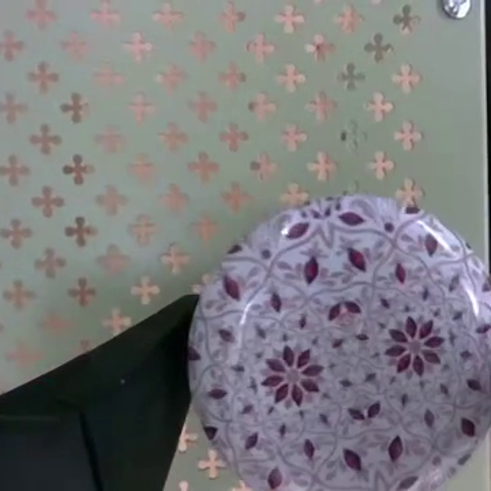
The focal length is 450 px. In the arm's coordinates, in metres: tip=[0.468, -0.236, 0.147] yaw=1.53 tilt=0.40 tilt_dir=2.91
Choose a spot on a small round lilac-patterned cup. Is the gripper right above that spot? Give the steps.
Small round lilac-patterned cup: pixel (348, 348)
Going straight down, the gripper lands at: (349, 319)
Offset right in the image ≈ -0.005 m
Offset up in the image ≈ -0.001 m
Image right, in the arm's axes = (cos(yaw), sin(yaw)) = (cos(1.53), sin(1.53)) = (0.041, 0.999)
Image up, in the arm's axes = (-sin(yaw), cos(yaw)) = (-0.999, 0.041)
Move = offset right · image right + offset up · image up = -0.005 · (0.041, 0.999) + (-0.001) · (-0.999, 0.041) = (0.001, -0.005) m
New position = tip + move = (0.468, -0.236) + (0.001, -0.005) = (0.469, -0.241) m
Distance to move = √(0.001² + (-0.005)²) = 0.005 m
Lined up (within 0.02 m)? 0.005 < 0.02, so yes
